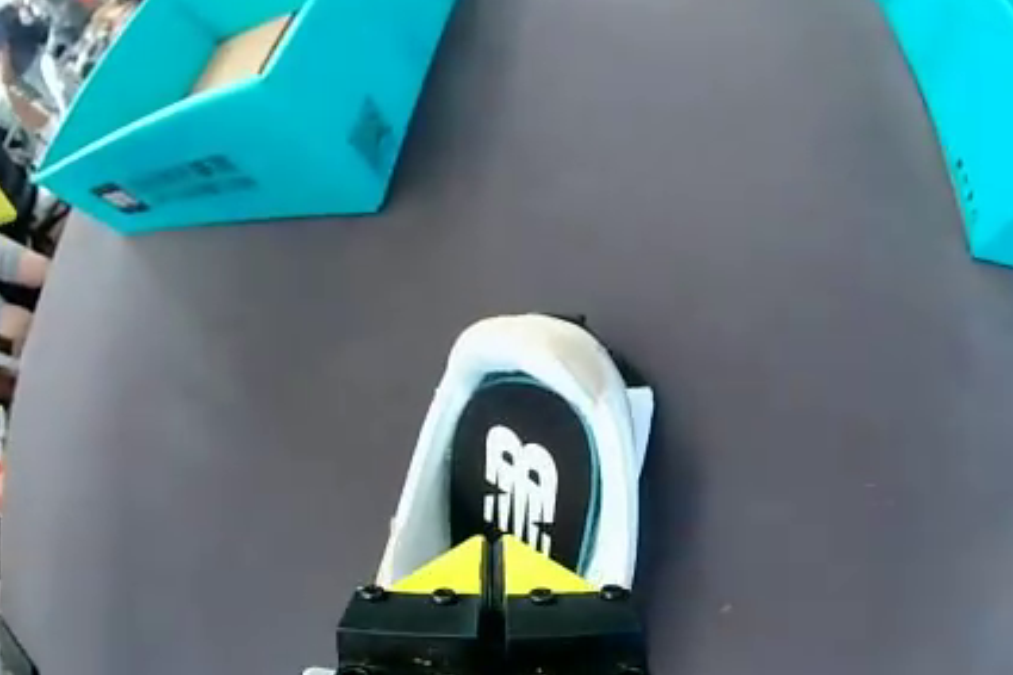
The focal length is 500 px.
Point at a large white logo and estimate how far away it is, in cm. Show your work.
Location: (520, 471)
Endpoints: (499, 489), (556, 491)
Apparent size = √((556 − 499)² + (491 − 489)²) = 57 px
Actual size ≈ 2.2 cm
Depth = focal length × actual size ÷ apparent size = 500 × 2.2 ÷ 57 = 19.3 cm
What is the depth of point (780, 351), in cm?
24.0
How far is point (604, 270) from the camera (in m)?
0.279
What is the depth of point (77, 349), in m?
0.419
